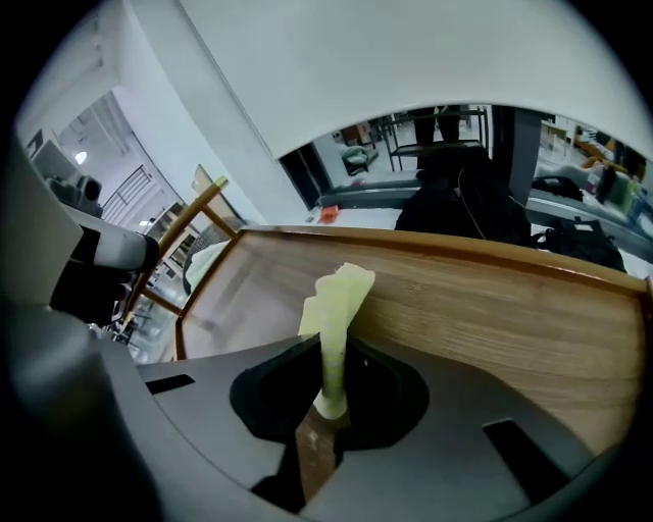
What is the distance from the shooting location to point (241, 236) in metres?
0.347

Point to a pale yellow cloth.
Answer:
(336, 296)

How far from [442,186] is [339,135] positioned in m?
3.562

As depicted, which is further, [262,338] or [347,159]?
[347,159]

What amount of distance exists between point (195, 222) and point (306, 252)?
1809mm

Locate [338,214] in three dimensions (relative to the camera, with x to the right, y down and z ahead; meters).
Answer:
(0.031, -0.232, 0.768)

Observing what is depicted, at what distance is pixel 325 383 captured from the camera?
88 millimetres

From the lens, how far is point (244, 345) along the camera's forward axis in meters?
0.147

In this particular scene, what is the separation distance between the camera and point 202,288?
0.292m

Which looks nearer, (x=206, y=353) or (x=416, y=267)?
(x=416, y=267)

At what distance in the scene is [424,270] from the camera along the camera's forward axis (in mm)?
109

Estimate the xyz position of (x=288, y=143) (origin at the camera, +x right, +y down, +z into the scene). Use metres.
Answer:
(-0.176, -0.467, 0.520)

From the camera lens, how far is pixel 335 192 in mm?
879

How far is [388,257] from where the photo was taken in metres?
0.132

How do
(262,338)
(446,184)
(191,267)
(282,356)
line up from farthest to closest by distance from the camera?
(191,267) → (446,184) → (262,338) → (282,356)

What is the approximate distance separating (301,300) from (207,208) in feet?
1.087

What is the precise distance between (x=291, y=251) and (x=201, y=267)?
2.620ft

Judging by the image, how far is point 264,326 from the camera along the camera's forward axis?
150mm
